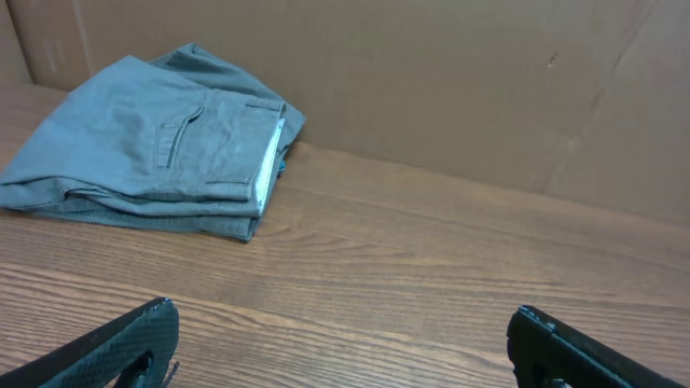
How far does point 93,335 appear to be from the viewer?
2.75 inches

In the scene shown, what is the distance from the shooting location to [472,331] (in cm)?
32.4

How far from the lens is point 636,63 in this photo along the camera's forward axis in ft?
1.708

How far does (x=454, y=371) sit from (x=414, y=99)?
40.9cm

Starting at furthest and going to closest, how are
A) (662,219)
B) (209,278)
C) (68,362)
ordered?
(662,219), (209,278), (68,362)

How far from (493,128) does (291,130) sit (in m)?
0.332

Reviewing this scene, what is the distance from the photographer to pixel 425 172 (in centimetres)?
61.2

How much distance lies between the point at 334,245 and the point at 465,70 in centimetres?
34.6

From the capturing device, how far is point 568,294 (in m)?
0.401

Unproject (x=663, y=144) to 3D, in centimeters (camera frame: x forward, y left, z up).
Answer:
(58.4, -53.4, 8.5)

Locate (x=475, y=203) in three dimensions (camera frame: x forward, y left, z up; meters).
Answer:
(0.554, -0.204, -0.013)

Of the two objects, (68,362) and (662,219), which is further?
(662,219)

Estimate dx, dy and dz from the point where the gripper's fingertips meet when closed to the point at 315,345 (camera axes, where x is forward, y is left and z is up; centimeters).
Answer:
(18.2, 2.4, -8.6)

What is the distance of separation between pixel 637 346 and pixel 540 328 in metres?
0.388

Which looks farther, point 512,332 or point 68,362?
point 512,332

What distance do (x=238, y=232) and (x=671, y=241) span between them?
2.278ft

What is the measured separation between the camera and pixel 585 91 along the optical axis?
1.785 feet

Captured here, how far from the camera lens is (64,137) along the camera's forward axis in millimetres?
364

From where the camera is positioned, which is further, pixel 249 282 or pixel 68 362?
pixel 249 282

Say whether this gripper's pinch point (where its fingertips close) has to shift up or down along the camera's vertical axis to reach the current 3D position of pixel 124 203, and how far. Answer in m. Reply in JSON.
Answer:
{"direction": "up", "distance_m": 0.026}

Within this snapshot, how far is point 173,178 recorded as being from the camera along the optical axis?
1.172 ft

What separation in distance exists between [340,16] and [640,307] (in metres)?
0.538

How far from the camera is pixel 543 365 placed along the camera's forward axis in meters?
0.080

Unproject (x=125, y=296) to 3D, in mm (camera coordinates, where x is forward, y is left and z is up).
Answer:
(277, 177, -81)

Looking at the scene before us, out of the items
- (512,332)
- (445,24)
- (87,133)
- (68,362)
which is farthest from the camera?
(445,24)

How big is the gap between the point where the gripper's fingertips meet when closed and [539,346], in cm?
4.8

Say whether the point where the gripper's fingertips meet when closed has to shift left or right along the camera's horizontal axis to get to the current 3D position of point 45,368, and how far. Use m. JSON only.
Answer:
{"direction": "left", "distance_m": 0.050}
